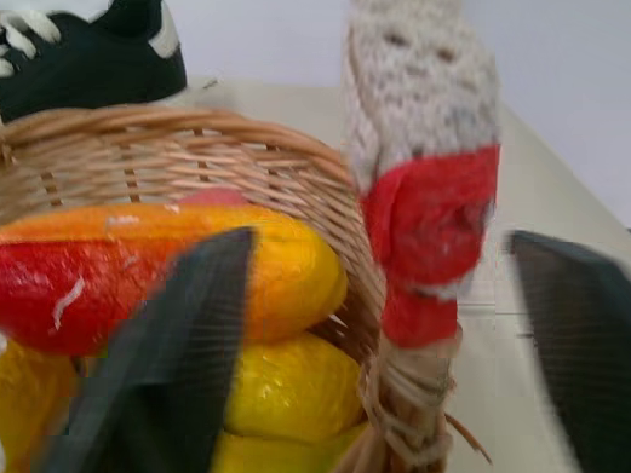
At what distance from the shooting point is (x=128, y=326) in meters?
0.07

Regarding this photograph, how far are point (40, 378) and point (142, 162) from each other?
9.6 centimetres

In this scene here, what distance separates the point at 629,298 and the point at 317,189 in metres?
0.14

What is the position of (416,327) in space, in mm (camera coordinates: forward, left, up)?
(87, -18, -17)

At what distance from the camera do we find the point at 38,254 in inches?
5.94

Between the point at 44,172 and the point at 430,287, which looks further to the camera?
the point at 44,172

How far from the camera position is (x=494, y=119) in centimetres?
8.1

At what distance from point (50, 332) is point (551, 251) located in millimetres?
145

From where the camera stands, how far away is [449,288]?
8.5 centimetres

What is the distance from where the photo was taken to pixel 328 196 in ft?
0.67

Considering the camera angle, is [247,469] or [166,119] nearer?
[247,469]

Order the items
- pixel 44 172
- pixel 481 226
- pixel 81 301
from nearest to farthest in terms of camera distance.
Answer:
pixel 481 226
pixel 81 301
pixel 44 172

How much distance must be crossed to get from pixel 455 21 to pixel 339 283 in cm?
11.2

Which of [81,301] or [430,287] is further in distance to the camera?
[81,301]

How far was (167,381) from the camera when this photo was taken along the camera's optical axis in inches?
2.49

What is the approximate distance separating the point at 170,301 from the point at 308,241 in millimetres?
101

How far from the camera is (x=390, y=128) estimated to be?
7.9 centimetres

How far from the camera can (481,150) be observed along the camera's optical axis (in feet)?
0.26

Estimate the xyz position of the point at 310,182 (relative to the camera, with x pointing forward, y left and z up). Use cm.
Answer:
(20.5, 0.2, 2.3)

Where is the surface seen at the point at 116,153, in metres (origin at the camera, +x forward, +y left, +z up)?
(0.216, 0.088, 0.037)

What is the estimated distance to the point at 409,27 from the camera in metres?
0.08

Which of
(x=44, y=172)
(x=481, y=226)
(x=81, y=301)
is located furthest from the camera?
(x=44, y=172)

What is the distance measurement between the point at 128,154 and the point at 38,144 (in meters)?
0.04
